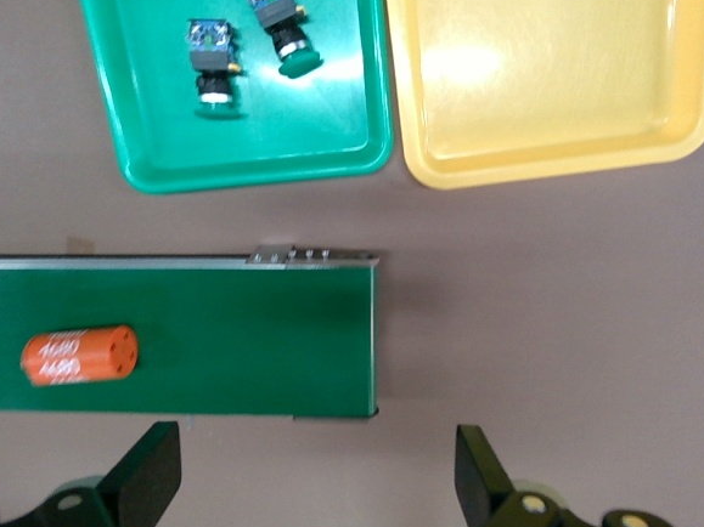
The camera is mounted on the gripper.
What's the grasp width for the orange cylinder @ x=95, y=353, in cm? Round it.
Roughly 5 centimeters
